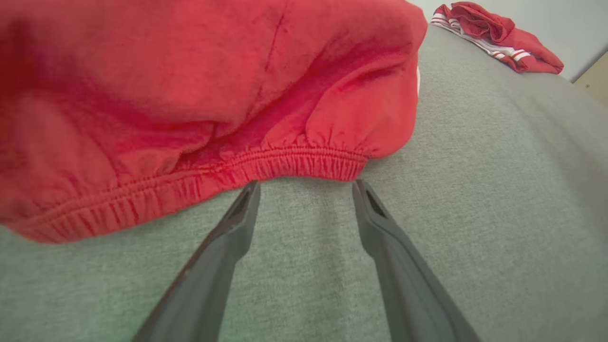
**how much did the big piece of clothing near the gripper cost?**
can't tell from a photo

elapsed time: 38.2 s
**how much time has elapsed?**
38.2 s

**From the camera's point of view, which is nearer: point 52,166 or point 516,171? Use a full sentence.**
Weighing point 52,166 against point 516,171 for camera distance, the nearer is point 52,166.

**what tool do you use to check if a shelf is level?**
a spirit level

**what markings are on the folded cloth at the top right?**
it has white stripes on it.

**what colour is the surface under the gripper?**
it's a greyish green.

